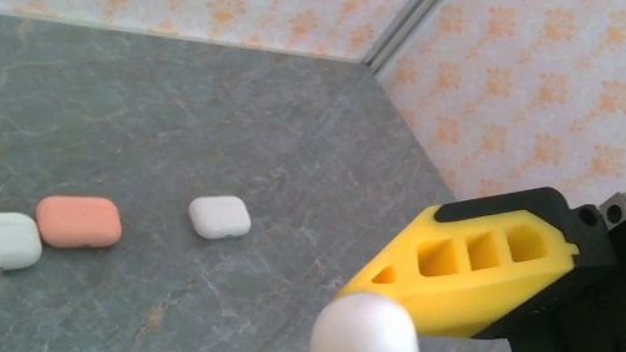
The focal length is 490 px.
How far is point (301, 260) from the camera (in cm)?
54.8
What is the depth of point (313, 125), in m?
0.696
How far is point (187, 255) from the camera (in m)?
0.461
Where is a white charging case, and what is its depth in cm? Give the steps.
Position in the image: (14, 246)
Edge pixels: (13, 213), (13, 269)
Size in the image = 269 - 213 = 56 px
True size ~ 4.3 cm
Distance from the camera = focal length * true size / size in the image = 490 * 4.3 / 56 = 37.6 cm
